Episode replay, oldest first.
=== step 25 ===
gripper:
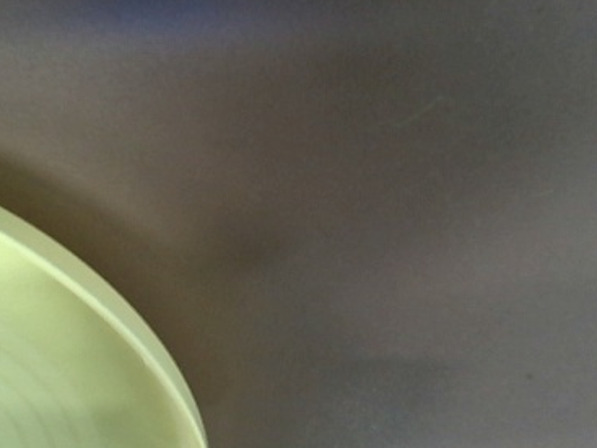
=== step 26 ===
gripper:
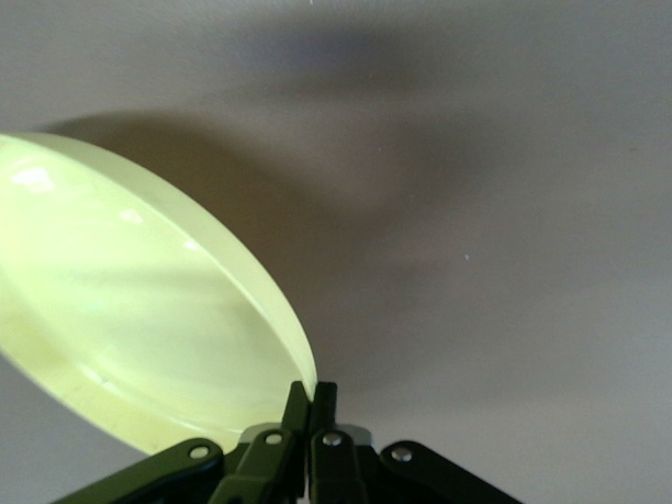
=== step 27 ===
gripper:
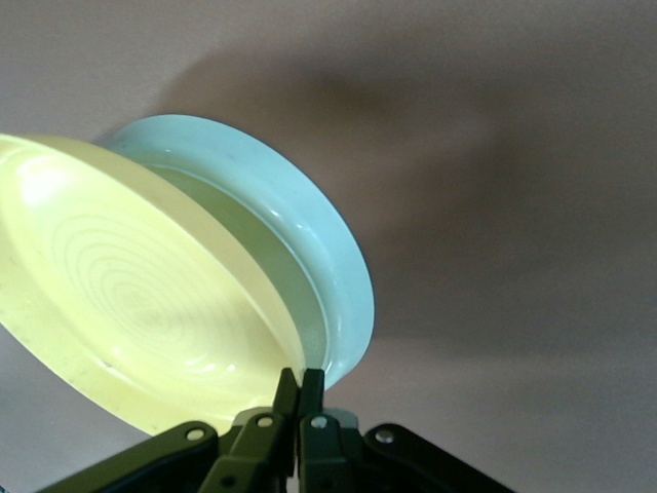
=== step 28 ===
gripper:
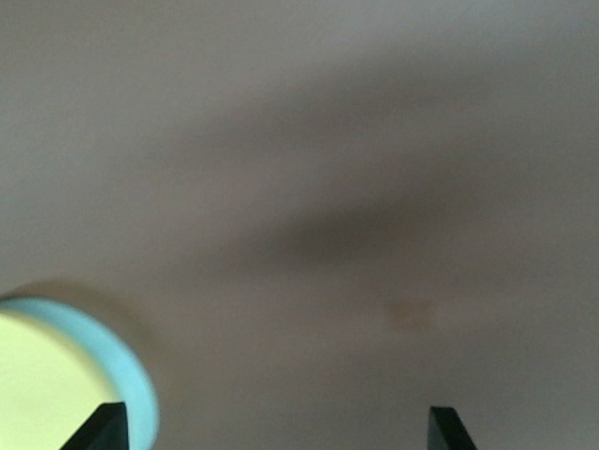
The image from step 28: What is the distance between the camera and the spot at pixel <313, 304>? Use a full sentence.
The distance from the camera to the spot at pixel <313, 304> comes out to 35.5 centimeters.
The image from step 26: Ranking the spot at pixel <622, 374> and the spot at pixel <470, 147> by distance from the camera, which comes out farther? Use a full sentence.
Between the spot at pixel <622, 374> and the spot at pixel <470, 147>, the greater distance from the camera belongs to the spot at pixel <622, 374>.
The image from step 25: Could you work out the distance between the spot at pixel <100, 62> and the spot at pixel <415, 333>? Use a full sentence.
The straight-line distance between the spot at pixel <100, 62> and the spot at pixel <415, 333> is 8.8 centimeters.
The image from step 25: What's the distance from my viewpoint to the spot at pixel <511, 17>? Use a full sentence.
In camera coordinates, the spot at pixel <511, 17> has a depth of 11.1 centimeters.
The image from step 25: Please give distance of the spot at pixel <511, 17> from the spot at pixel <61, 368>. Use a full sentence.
A string stretched from the spot at pixel <511, 17> to the spot at pixel <61, 368> would measure 11.7 centimeters.
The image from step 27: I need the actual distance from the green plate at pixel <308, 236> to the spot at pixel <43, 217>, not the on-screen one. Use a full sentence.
The segment joining the green plate at pixel <308, 236> and the spot at pixel <43, 217> has a length of 10.7 centimeters.
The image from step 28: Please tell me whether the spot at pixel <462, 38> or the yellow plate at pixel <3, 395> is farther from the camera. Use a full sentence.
Between the yellow plate at pixel <3, 395> and the spot at pixel <462, 38>, the one that lies farther from the camera is the yellow plate at pixel <3, 395>.
